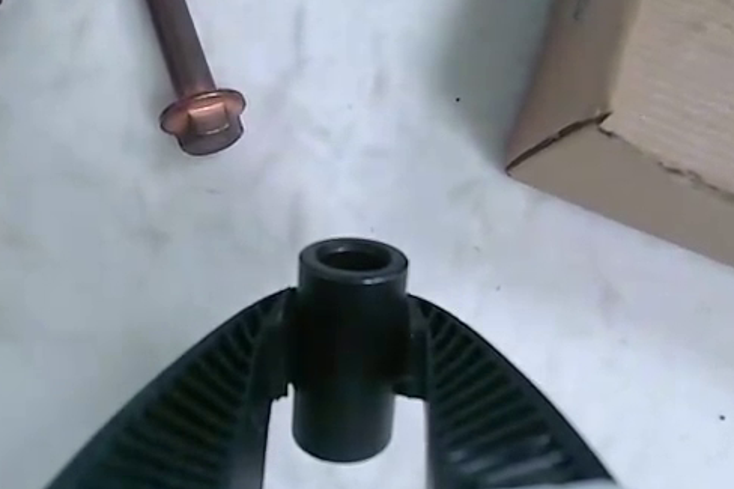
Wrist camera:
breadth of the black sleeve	2 cm
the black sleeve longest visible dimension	4 cm
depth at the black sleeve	12 cm
